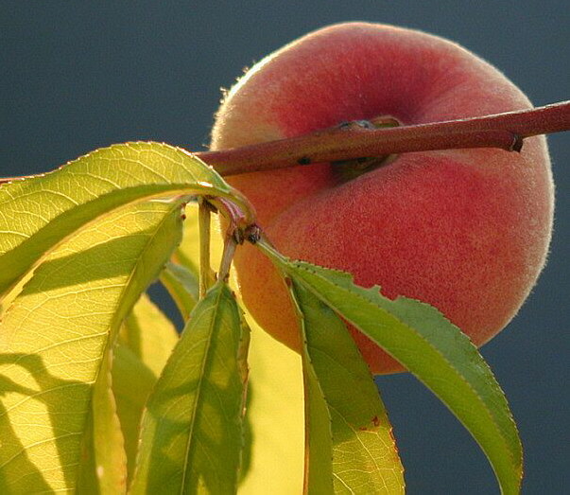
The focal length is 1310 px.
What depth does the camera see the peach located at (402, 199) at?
approx. 22.7 cm

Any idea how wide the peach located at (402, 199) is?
approx. 6.4 cm

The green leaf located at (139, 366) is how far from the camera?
approx. 27.7 cm

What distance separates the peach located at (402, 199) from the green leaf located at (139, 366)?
approx. 7.9 cm

